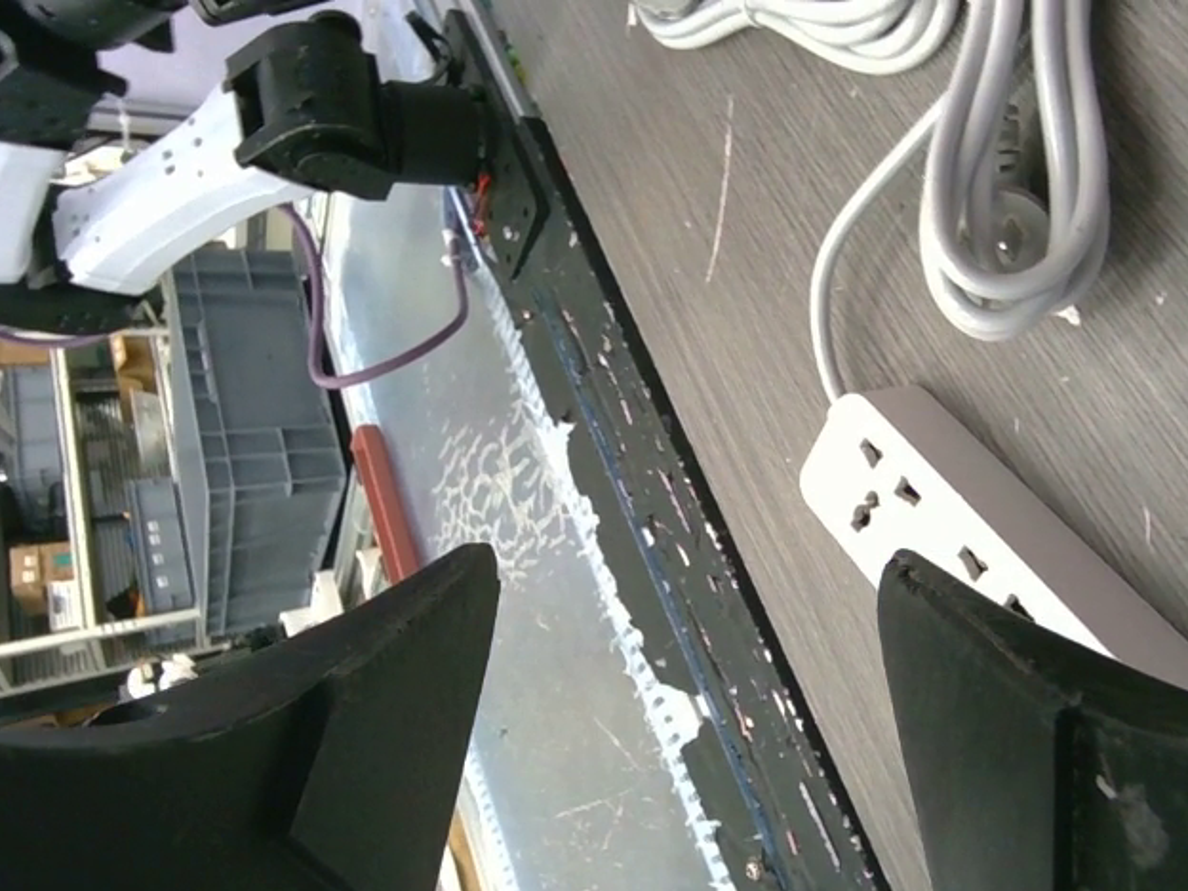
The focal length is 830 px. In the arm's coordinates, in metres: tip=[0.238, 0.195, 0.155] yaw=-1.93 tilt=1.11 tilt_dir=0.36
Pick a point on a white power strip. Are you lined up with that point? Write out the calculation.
White power strip: at (907, 484)
Going straight down, the gripper lands at: (1097, 488)
Gap right in the image ~ -0.049 m
Gap up in the image ~ -0.002 m
Image right, in the arm's axes = (cos(yaw), sin(yaw)) = (cos(-1.93), sin(-1.93)) = (-0.352, -0.936)
Image up, in the arm's axes = (-sin(yaw), cos(yaw)) = (0.936, -0.352)
Move = gap right * image right + gap up * image up = -0.049 * (-0.352, -0.936) + (-0.002) * (0.936, -0.352) = (0.015, 0.047) m
Goal = tip + move = (0.238, 0.195) + (0.015, 0.047) = (0.253, 0.242) m
Length of the move = sqrt(0.015**2 + 0.047**2) = 0.049 m
Lined up (within 0.02 m)? 0.049 >= 0.02, so no
